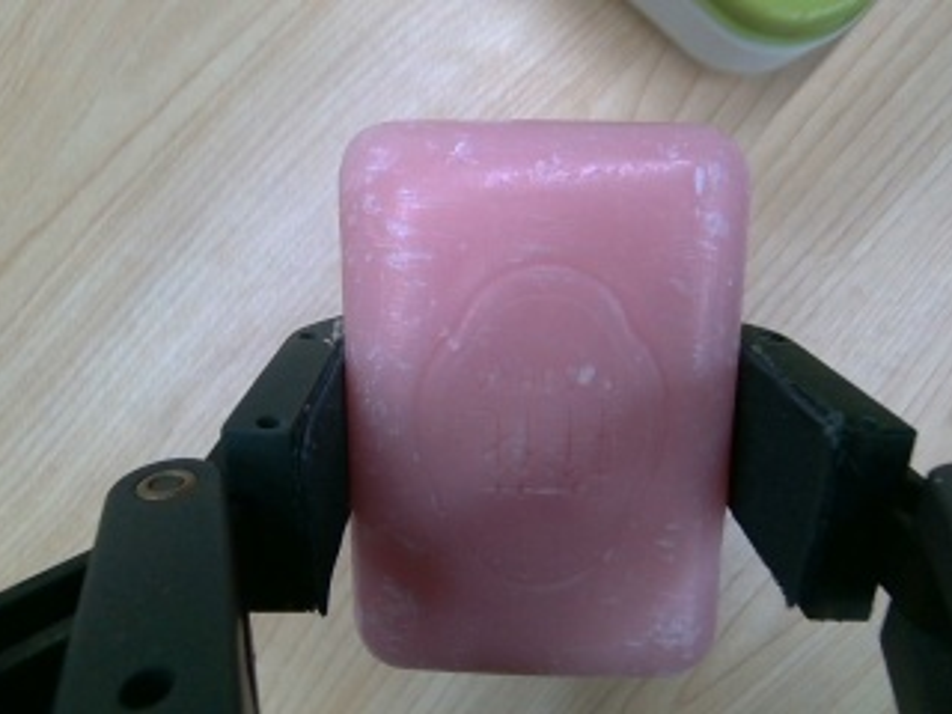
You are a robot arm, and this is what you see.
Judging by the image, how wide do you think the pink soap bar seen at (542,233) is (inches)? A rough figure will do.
2 inches.
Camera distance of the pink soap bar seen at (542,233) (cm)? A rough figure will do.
7 centimeters.
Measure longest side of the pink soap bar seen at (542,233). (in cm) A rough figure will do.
7 centimeters.
